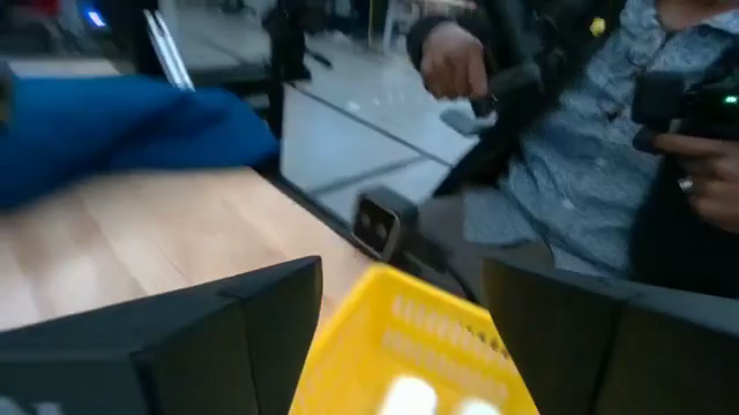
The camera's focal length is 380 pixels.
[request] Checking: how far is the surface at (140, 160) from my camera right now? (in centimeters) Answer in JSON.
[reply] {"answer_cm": 35.5}
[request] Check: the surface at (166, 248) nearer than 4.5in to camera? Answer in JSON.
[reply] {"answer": false}
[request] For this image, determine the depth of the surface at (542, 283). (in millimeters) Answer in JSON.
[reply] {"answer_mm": 76}
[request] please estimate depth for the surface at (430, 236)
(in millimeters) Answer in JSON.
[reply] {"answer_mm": 282}
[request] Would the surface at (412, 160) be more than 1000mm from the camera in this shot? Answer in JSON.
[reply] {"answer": true}
